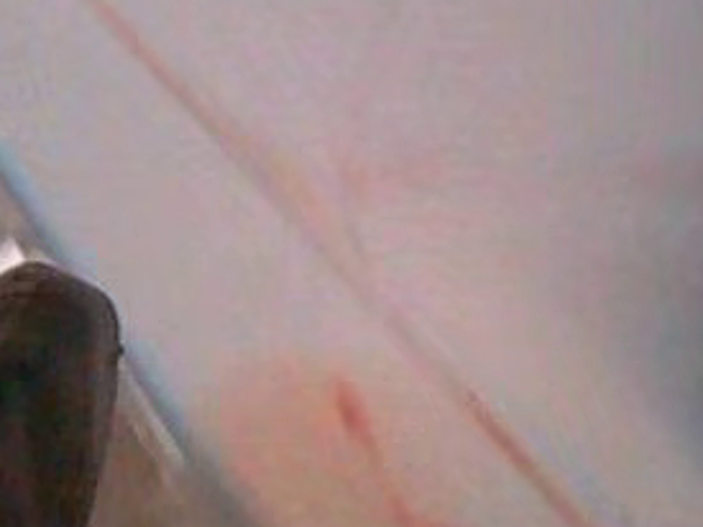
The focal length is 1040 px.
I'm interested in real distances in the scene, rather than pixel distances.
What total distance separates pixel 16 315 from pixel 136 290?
0.082 m

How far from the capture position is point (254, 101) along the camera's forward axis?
0.182 metres

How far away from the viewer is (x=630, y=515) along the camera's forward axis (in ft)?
0.435

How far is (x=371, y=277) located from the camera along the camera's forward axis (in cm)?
15.9

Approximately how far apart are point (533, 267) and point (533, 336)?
0.037 feet

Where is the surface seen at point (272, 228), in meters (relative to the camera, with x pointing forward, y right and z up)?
(0.168, -0.013, 0.006)

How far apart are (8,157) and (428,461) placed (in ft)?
0.307

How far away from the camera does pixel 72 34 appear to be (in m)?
0.198

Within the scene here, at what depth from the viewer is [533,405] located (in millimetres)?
143

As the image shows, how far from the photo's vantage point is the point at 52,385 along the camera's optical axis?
86mm

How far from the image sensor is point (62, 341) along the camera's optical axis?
8.9cm

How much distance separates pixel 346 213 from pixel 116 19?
6.6 centimetres

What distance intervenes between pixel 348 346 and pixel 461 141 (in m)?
0.039

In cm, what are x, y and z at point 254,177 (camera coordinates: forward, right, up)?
(17.3, -1.6, 1.4)

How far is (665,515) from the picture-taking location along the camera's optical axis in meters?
0.131

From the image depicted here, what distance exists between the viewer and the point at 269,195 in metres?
0.171

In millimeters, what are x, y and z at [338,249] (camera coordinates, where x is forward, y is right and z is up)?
(163, -2, 2)

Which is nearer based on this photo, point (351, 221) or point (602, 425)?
point (602, 425)

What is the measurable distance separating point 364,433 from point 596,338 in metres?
0.035
